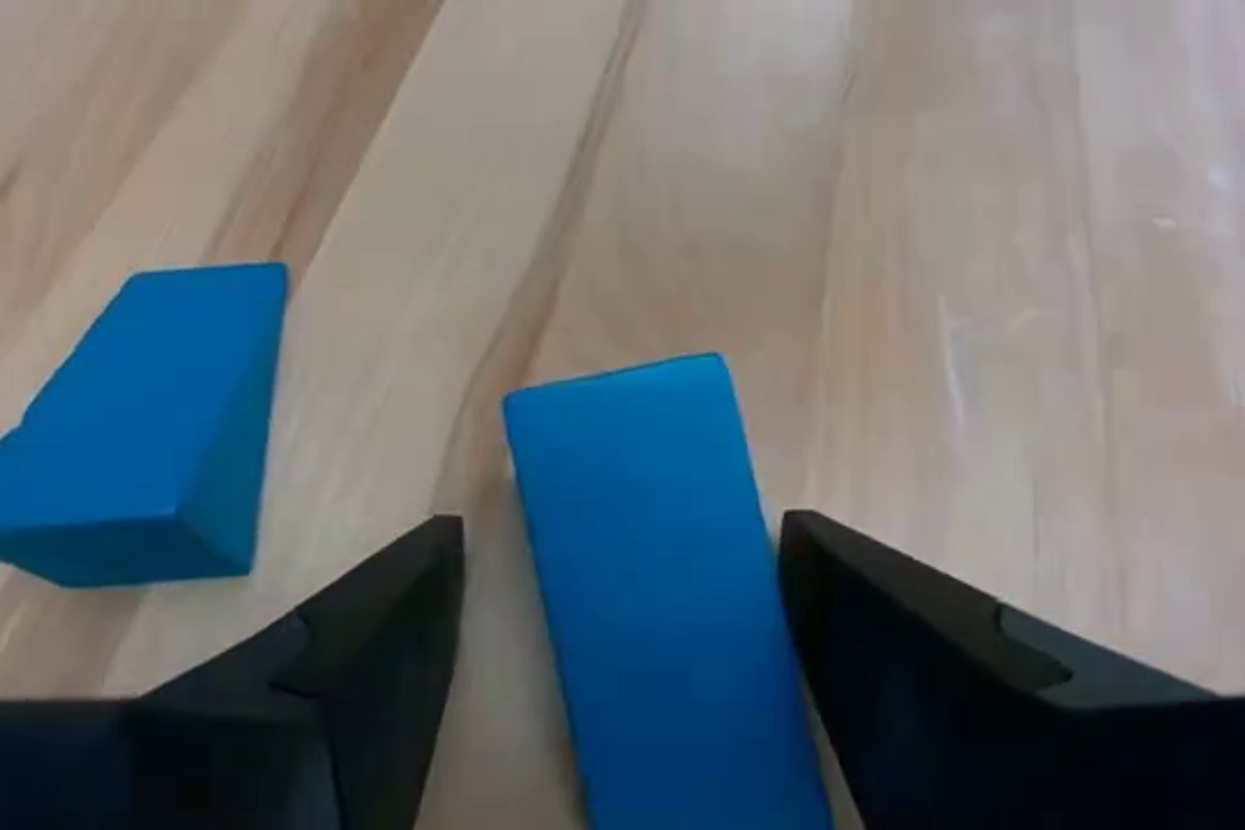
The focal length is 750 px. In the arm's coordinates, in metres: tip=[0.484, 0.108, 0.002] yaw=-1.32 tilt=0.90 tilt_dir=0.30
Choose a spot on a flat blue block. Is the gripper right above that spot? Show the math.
Flat blue block: at (658, 579)
Spot straight below the gripper: (623, 546)
Gap right in the picture ≈ 0.004 m
Gap up in the picture ≈ -0.009 m
Picture right, in the arm's axes = (cos(yaw), sin(yaw)) = (cos(-1.32), sin(-1.32)) = (0.248, -0.969)
Picture up, in the arm's axes = (-sin(yaw), cos(yaw)) = (0.969, 0.248)
Move = gap right × picture right + gap up × picture up = 0.004 × (0.248, -0.969) + (-0.009) × (0.969, 0.248) = (-0.008, -0.006) m
New position = tip + move = (0.484, 0.108) + (-0.008, -0.006) = (0.476, 0.102) m
Distance to move = √((-0.008)² + (-0.006)²) = 0.010 m
Lined up (within 0.02 m)? 0.010 < 0.02, so yes
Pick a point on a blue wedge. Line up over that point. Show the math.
Blue wedge: at (132, 427)
Spot straight below the gripper: (623, 546)
Gap right in the picture ≈ -0.066 m
Gap up in the picture ≈ 0.011 m
Picture right, in the arm's axes = (cos(yaw), sin(yaw)) = (cos(-1.32), sin(-1.32)) = (0.248, -0.969)
Picture up, in the arm's axes = (-sin(yaw), cos(yaw)) = (0.969, 0.248)
Move = gap right × picture right + gap up × picture up = -0.066 × (0.248, -0.969) + 0.011 × (0.969, 0.248) = (-0.006, 0.067) m
New position = tip + move = (0.484, 0.108) + (-0.006, 0.067) = (0.478, 0.175) m
Distance to move = √((-0.006)² + 0.067²) = 0.067 m
Lined up already (within 0.02 m)? 0.067 ≥ 0.02, so no
